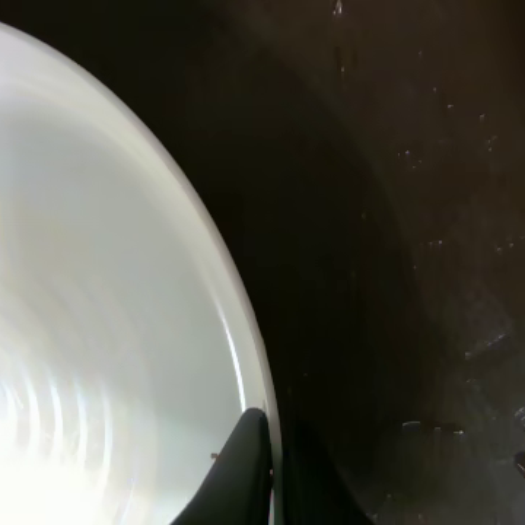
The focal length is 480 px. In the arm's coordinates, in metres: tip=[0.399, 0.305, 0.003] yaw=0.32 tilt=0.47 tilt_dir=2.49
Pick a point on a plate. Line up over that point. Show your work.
Plate: at (3, 293)
Going straight down, the gripper lands at: (288, 413)
Offset right in the image: about -0.080 m
Offset up in the image: about 0.025 m
Image right, in the arm's axes = (cos(yaw), sin(yaw)) = (cos(0.32), sin(0.32)) = (0.949, 0.315)
Image up, in the arm's axes = (-sin(yaw), cos(yaw)) = (-0.315, 0.949)
Move = offset right * image right + offset up * image up = -0.080 * (0.949, 0.315) + 0.025 * (-0.315, 0.949) = (-0.084, -0.001) m
Target = tip + move = (0.399, 0.305) + (-0.084, -0.001) = (0.315, 0.304) m
Distance to move = sqrt((-0.084)^2 + (-0.001)^2) = 0.084 m
Already lined up (within 0.02 m)? 0.084 >= 0.02, so no
